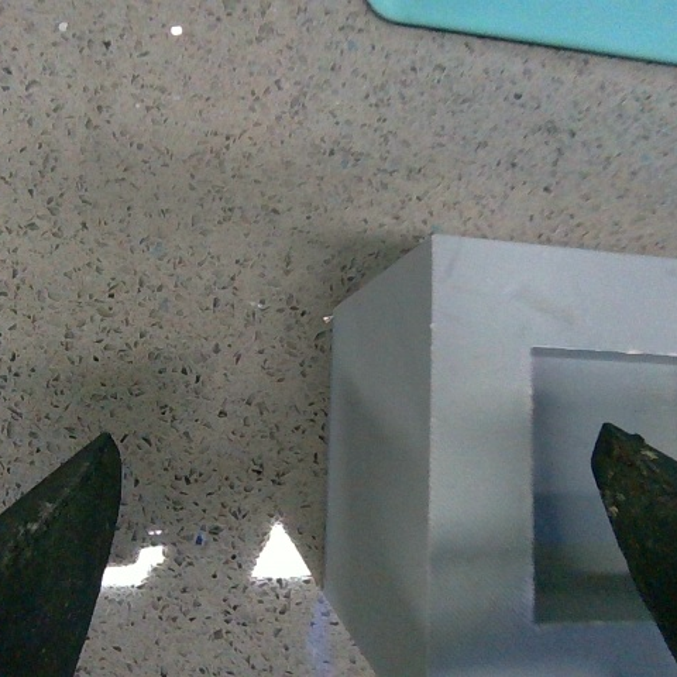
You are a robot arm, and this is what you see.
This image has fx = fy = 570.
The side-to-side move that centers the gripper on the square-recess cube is 2.4 centimetres right.
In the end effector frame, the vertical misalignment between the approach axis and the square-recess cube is 1.4 centimetres up.
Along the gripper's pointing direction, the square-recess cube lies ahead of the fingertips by 0.9 centimetres.
